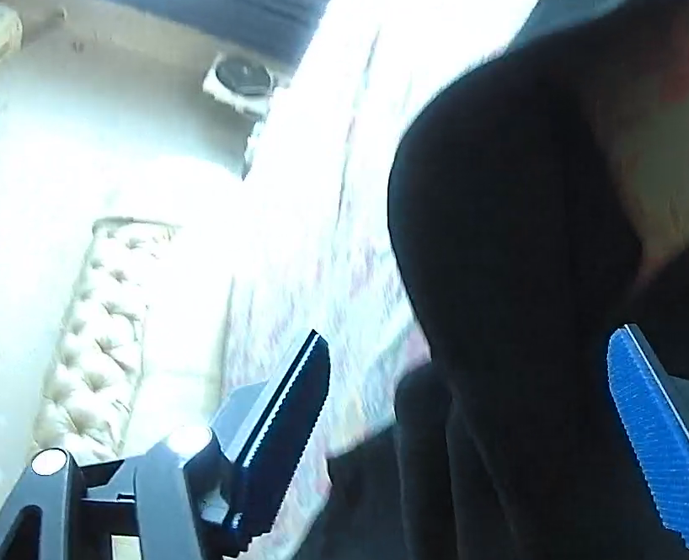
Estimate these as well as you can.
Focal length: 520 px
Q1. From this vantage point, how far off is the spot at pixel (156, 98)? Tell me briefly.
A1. The camera is 2.78 m from the spot at pixel (156, 98).

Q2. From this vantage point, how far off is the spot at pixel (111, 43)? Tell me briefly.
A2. The camera is 2.96 m from the spot at pixel (111, 43).

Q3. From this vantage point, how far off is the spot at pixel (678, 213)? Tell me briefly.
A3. The camera is 0.17 m from the spot at pixel (678, 213).

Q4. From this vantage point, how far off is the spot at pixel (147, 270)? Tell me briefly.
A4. The camera is 1.73 m from the spot at pixel (147, 270).

